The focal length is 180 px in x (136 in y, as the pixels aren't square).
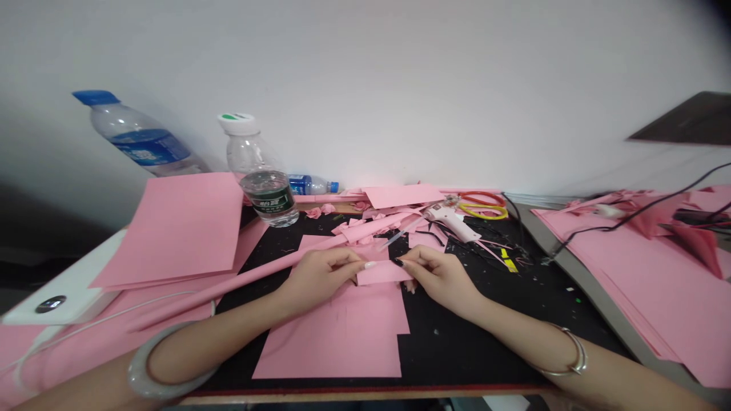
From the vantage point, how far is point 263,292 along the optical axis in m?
0.247

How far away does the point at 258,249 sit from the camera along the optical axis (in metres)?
0.295

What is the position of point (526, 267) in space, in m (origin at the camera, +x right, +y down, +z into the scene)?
(0.275, 0.141, 0.308)

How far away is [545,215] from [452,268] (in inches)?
13.20

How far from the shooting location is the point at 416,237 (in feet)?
1.088

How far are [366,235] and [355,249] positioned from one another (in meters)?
0.037

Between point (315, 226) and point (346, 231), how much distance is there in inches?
2.93

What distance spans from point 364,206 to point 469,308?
10.27 inches

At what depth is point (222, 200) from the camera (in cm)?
26.9

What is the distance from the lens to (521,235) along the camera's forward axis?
0.348 meters

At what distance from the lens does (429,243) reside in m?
0.325

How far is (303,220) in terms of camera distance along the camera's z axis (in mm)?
347

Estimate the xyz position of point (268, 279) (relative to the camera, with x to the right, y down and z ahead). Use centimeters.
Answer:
(-13.5, 13.6, 25.1)

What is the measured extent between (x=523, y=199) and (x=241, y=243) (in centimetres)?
60.9

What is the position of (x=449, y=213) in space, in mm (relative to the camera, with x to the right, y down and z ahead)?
(166, 19, 355)

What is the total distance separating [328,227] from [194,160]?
0.945 feet

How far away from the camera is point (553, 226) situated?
358mm

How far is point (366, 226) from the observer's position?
1.026 ft
